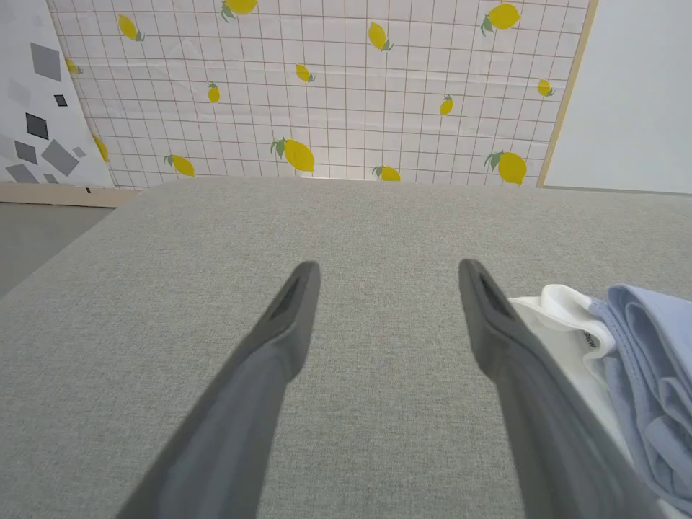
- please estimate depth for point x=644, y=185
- About 1.099 m.
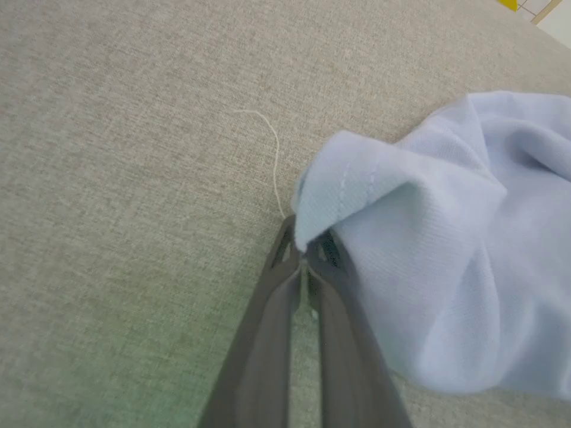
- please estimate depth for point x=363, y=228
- About 0.083 m.
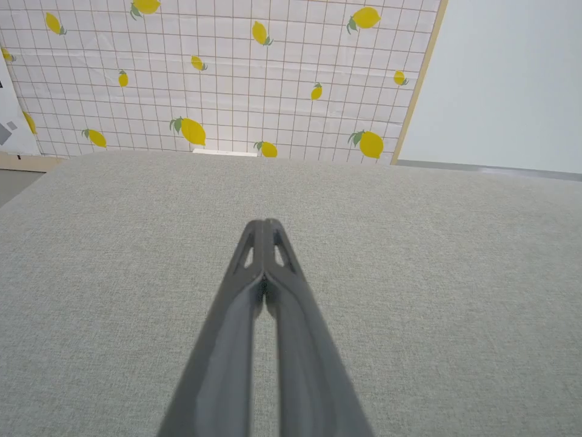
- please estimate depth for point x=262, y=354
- About 0.212 m.
